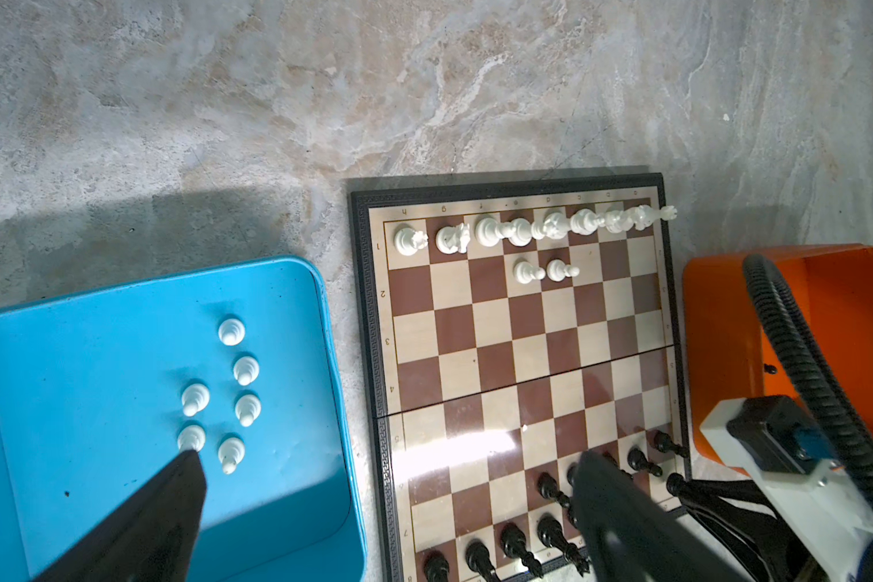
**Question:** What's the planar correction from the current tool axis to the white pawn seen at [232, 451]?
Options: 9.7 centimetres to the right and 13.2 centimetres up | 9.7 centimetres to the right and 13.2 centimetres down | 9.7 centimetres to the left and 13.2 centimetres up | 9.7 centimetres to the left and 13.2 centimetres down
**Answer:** 9.7 centimetres to the left and 13.2 centimetres down

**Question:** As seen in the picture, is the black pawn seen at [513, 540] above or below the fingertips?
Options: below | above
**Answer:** below

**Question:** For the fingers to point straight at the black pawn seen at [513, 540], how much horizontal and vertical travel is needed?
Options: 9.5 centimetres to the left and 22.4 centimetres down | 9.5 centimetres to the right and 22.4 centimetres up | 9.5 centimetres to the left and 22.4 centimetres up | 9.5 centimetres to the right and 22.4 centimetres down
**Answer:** 9.5 centimetres to the right and 22.4 centimetres down

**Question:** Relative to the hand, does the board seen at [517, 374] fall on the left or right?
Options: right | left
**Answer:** right

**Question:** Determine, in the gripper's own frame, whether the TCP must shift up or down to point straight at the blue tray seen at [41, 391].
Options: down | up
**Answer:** down

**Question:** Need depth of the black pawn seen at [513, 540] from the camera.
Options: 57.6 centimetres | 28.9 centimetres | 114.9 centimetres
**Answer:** 28.9 centimetres

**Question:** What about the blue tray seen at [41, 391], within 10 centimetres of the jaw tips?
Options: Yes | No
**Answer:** No

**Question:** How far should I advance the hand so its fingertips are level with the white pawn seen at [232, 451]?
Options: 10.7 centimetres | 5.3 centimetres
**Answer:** 10.7 centimetres

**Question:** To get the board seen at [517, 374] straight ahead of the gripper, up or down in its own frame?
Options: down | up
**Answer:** down

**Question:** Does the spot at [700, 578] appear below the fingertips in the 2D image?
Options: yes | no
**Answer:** yes

